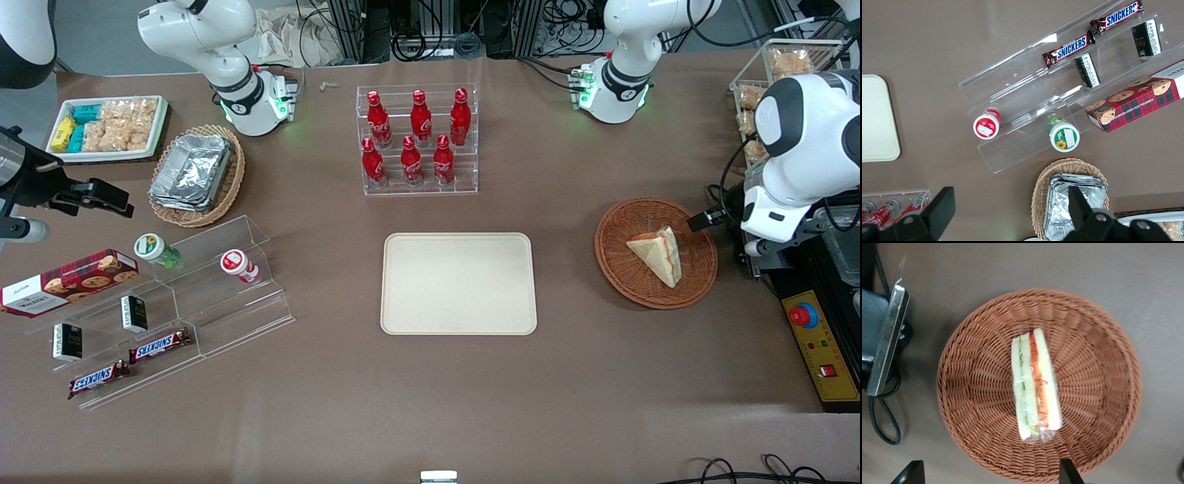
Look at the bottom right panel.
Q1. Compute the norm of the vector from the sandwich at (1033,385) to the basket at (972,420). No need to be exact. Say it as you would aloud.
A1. one hundred fifty-two millimetres

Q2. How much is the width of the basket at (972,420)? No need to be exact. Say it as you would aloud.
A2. two hundred eighty-eight millimetres

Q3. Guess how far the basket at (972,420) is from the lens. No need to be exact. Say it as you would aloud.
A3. three hundred eighty-six millimetres

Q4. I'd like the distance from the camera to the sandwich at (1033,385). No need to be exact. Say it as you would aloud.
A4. two hundred eighty-five millimetres

